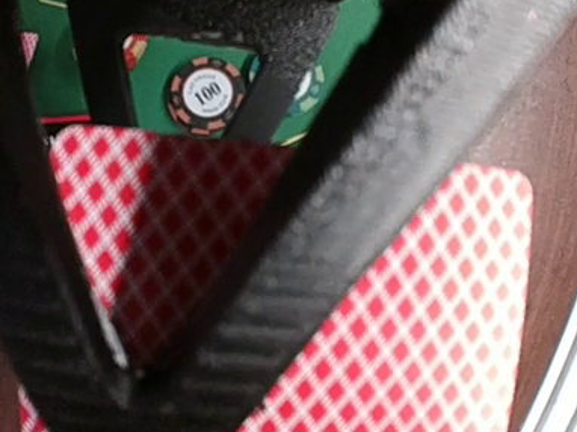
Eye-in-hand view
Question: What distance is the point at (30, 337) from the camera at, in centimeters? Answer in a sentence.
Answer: From where the picture was taken, the point at (30, 337) is about 4.3 centimeters away.

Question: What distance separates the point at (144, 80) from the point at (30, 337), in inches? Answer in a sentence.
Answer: The real-world distance between the point at (144, 80) and the point at (30, 337) is approximately 9.8 inches.

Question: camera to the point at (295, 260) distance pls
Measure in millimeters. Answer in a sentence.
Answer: The z-distance from the camera to the point at (295, 260) is 43 millimeters.

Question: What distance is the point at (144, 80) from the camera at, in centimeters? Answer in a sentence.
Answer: The camera is separated from the point at (144, 80) by 27.0 centimeters.

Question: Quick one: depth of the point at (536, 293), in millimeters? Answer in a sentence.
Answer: In camera coordinates, the point at (536, 293) has a depth of 303 millimeters.

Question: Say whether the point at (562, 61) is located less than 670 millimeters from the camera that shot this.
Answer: Yes.

